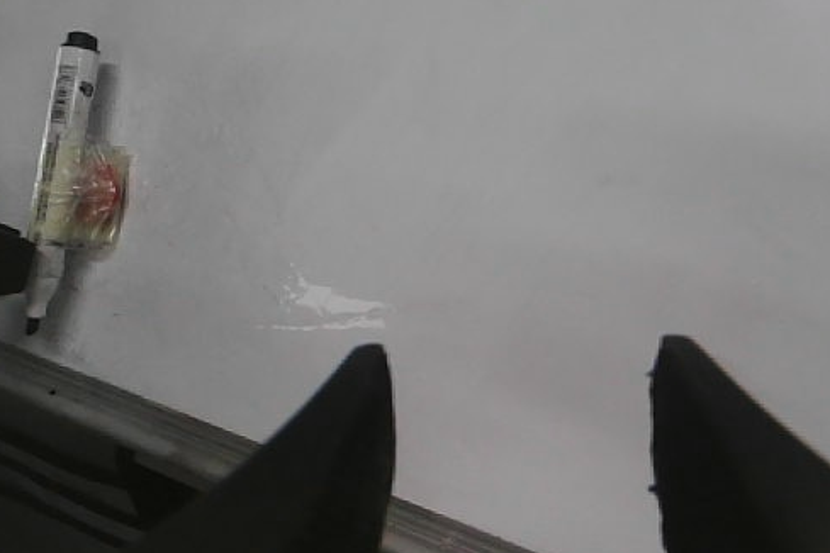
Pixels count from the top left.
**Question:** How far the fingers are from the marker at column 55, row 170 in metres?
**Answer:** 0.316 m.

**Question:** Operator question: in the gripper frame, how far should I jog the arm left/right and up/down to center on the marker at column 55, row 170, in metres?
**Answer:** Left 0.199 m, down 0.052 m.

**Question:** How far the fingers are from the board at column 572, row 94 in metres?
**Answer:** 0.200 m.

